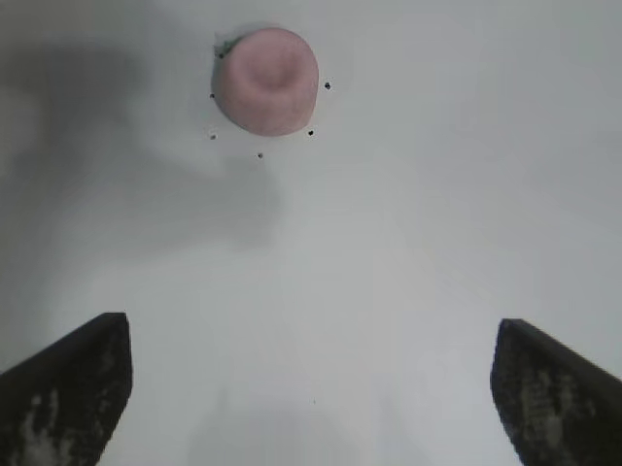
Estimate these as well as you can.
> Estimate the real-world distance between the spot at x=232, y=94 and the spot at x=562, y=368. Say it as you would aloud.
two hundred twenty-six millimetres
> How far into the scene is the spot at x=78, y=353, counting from the camera? Say it as you would aloud.
ninety-six millimetres
> Does the spot at x=533, y=315 appear deeper in the image than the spot at x=562, y=368? Answer yes or no.
yes
> From the spot at x=510, y=377, how far is the spot at x=215, y=75? Say it as you would aloud.
two hundred forty-five millimetres
> Depth estimate for the spot at x=510, y=377, please. Say it as you would aloud.
one hundred thirteen millimetres
> Which is closer to the camera if you compare the spot at x=232, y=94 and the spot at x=562, y=395?
the spot at x=562, y=395
> How much is the distance from the spot at x=562, y=395 to the spot at x=78, y=353? Say it as you would aloud.
ninety-one millimetres
> Give me the depth of the spot at x=215, y=75. Say it as you would aloud.
two hundred ninety-eight millimetres
